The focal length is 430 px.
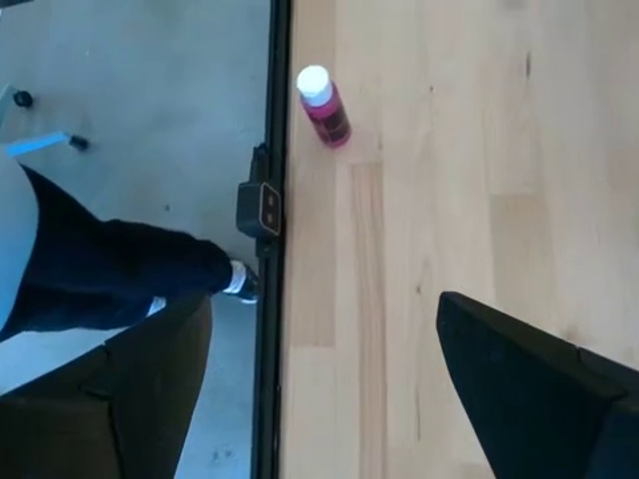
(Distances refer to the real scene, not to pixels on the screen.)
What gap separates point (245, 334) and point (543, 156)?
1.057 m

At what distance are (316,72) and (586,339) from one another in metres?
0.307

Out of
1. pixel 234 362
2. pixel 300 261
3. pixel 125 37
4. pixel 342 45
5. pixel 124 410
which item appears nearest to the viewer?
pixel 124 410

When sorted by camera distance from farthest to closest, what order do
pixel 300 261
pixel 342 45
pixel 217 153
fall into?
1. pixel 217 153
2. pixel 342 45
3. pixel 300 261

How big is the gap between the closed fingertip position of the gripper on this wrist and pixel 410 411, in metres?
0.308

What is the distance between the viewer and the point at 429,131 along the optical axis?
42.7 cm

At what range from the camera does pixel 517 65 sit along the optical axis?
421mm

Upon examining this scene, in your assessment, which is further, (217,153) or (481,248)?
(217,153)

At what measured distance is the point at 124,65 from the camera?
5.337 ft

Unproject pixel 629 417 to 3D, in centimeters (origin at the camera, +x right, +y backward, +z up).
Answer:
(3.9, -5.7, -2.2)

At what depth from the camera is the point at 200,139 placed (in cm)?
148.0

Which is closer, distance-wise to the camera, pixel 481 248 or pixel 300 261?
pixel 481 248

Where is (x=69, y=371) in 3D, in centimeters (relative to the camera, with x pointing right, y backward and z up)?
(-3.8, -6.3, -2.0)

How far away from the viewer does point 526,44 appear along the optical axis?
0.424 meters

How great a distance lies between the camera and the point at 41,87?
170.3 cm

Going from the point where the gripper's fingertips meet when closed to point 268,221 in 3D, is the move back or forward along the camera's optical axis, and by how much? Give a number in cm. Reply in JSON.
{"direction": "forward", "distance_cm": 29.2}

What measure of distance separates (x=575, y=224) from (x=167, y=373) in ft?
1.287

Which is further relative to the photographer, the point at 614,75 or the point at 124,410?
the point at 614,75

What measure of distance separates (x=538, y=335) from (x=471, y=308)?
0.051ft

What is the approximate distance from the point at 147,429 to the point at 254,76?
5.094 feet

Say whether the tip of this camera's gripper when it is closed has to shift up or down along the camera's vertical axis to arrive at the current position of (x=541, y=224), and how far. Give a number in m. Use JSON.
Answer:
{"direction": "up", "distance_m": 0.031}

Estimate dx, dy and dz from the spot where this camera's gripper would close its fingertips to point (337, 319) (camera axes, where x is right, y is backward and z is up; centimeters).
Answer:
(1.3, -29.9, -5.8)

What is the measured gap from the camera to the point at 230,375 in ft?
4.193

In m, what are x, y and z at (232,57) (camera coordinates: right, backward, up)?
(-0.315, -1.524, 0.652)

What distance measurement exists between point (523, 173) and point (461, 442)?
238 mm

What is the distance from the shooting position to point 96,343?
54.10 inches

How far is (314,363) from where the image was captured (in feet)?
1.328
